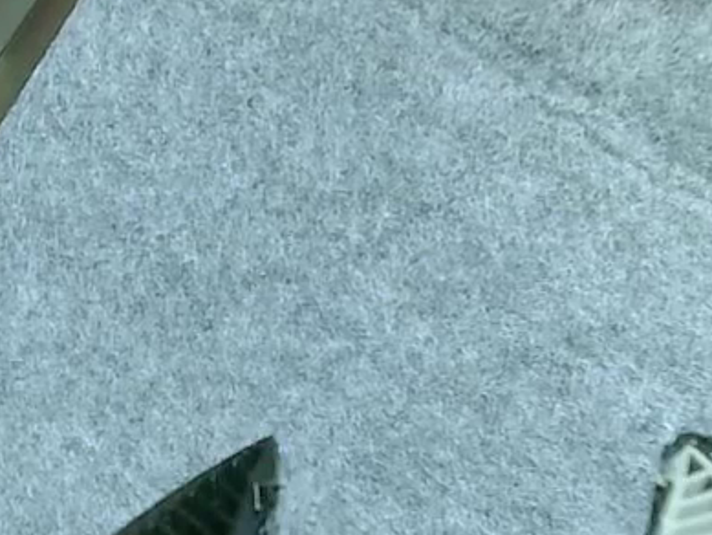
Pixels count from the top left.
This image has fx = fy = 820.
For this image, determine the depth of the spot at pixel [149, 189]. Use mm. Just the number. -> 250
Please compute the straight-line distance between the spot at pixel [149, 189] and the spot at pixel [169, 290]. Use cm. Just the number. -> 3.2
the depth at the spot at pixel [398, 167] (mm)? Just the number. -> 229
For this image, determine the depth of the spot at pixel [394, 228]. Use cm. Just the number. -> 22.6
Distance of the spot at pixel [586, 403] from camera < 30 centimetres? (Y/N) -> Y
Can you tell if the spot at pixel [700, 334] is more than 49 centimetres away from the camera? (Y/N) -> N
